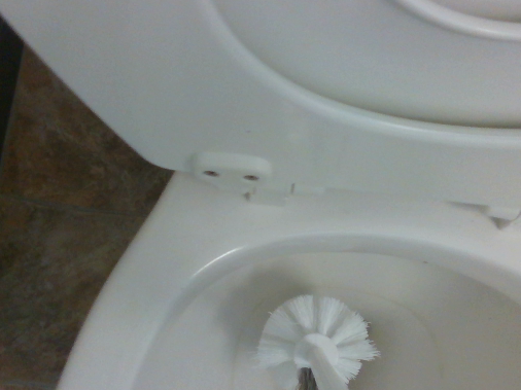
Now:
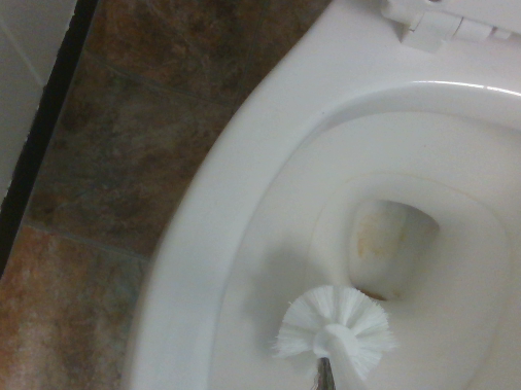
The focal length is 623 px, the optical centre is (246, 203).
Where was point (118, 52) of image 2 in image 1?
[36, 186]
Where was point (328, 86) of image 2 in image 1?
[179, 264]
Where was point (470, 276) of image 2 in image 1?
[406, 372]
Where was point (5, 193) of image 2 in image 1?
out of view
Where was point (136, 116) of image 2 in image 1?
[63, 246]
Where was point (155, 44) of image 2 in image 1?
[72, 170]
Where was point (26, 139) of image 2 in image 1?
out of view
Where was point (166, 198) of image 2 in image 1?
hidden
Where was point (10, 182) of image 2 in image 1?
out of view
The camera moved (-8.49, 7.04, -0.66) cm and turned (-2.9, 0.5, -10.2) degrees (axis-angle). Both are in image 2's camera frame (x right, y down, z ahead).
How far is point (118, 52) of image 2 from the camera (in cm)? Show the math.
Match in image 1: (36, 186)
Lens distortion: small
With the camera's turn undone = (36, 186) rotated by (2.9, -0.5, 10.2) degrees = (38, 117)
Shift in x = 38 - 118 = -80 px
Pixels from centre = 38 - 246 = -208 px
Depth = (focal length * move right - pixels from centre * move ahead) / shift = (623 * (-8.49) - (-208) * (-0.66)) / (-80) = (-5289.27 - 137.28) / (-80) = -5426.55 / (-80) = 67.8 cm
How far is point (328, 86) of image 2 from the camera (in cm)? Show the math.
Match in image 1: (179, 264)
Lens distortion: small
With the camera's turn undone = (179, 264) rotated by (2.9, -0.5, 10.2) degrees = (167, 219)
Shift in x = 167 - 328 = -161 px
Pixels from centre = 167 - 246 = -79 px
Depth = (focal length * move right - pixels from centre * move ahead) / shift = (623 * (-8.49) - (-79) * (-0.66)) / (-161) = (-5289.27 - 52.14) / (-161) = -5341.41 / (-161) = 33.2 cm
